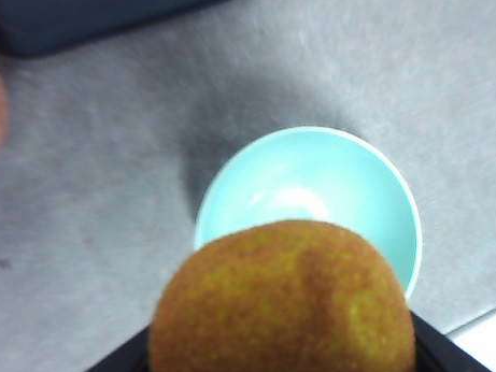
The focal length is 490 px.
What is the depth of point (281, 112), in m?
0.303
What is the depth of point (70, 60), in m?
0.276
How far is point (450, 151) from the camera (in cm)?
32.9
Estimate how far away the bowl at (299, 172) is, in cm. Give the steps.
True span ≈ 11.1 cm
Edge pixels: (215, 176), (419, 225)
Span in the image = √((419 − 215)² + (225 − 176)²) = 210 px
Distance = focal length × true span / span in the image = 490 × 11.1 / 210 = 25.9 cm
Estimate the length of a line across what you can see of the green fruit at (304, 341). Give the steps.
True span ≈ 5.0 cm
Edge pixels: (149, 341), (413, 341)
Span in the image = 413 − 149 = 264 px
